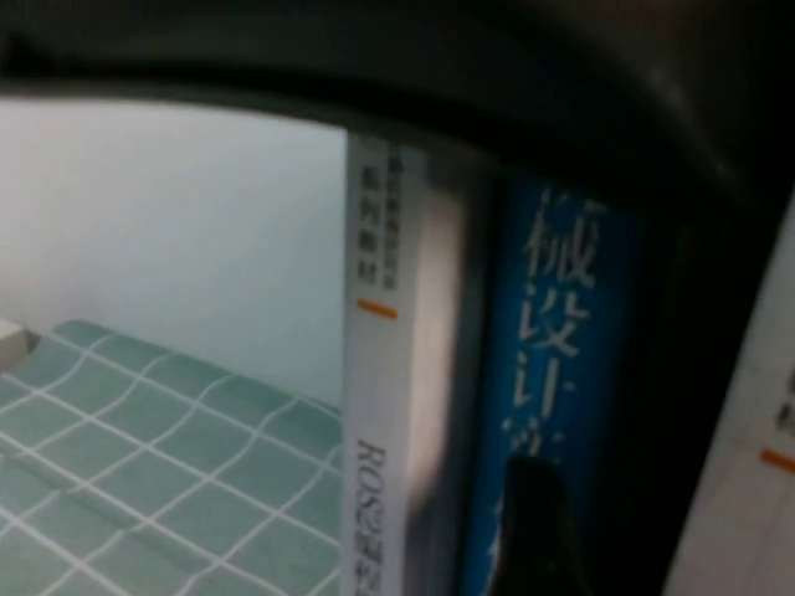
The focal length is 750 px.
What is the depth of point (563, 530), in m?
0.089
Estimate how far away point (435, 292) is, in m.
0.110
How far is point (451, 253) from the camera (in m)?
0.110
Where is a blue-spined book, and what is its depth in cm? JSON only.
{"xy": [569, 248], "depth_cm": 10.3}
